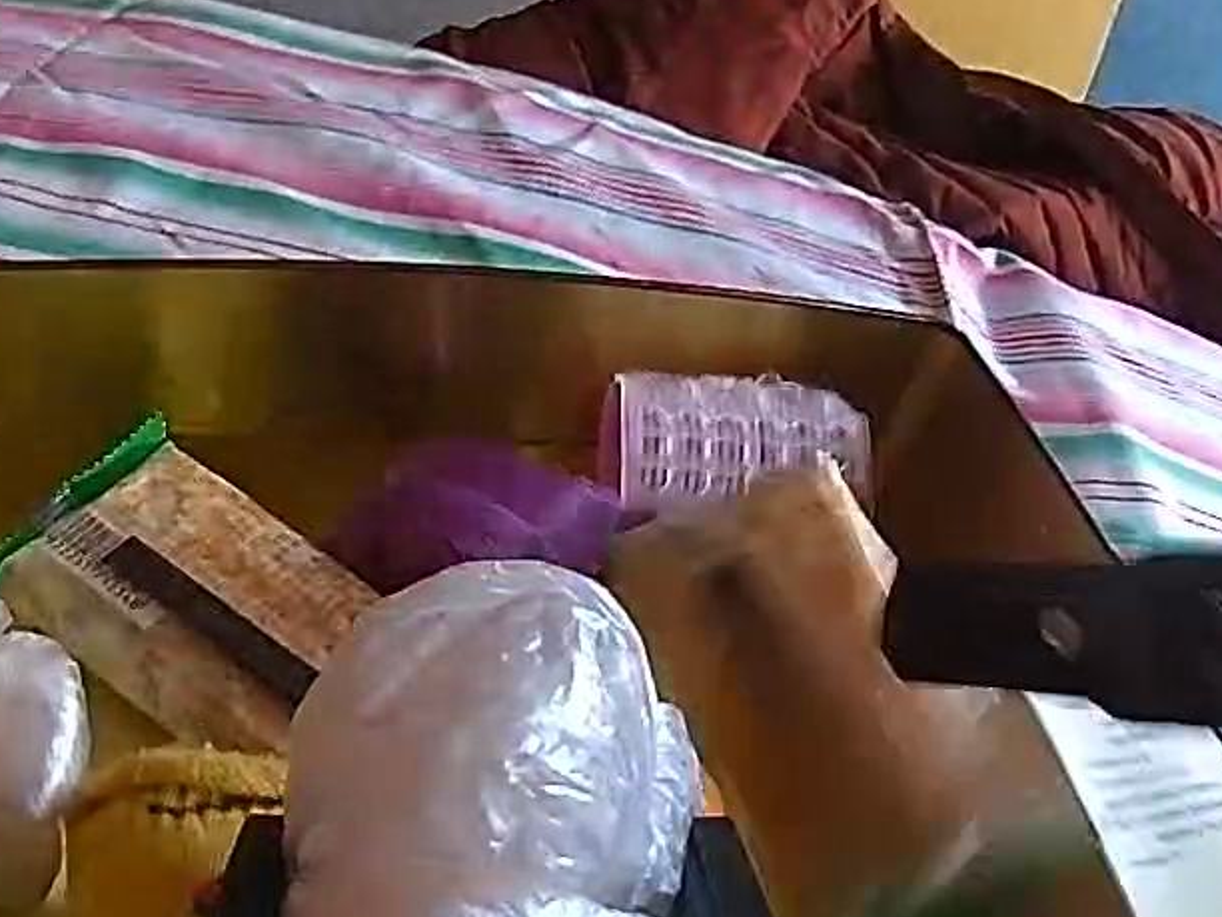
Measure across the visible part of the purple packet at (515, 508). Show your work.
True span ≈ 5.9 cm
Edge pixels: (340, 522), (615, 501)
Span in the image = √((615 − 340)² + (522 − 501)²) = 276 px
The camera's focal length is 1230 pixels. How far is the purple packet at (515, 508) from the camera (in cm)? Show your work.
Depth = focal length × true span / span in the image = 1230 × 5.9 / 276 = 26.3 cm
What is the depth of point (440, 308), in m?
0.289
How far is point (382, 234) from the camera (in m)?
0.380
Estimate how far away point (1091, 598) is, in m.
0.140
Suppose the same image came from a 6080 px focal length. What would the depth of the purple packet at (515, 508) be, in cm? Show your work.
Depth = focal length × true span / span in the image = 6080 × 5.9 / 276 = 130.0 cm
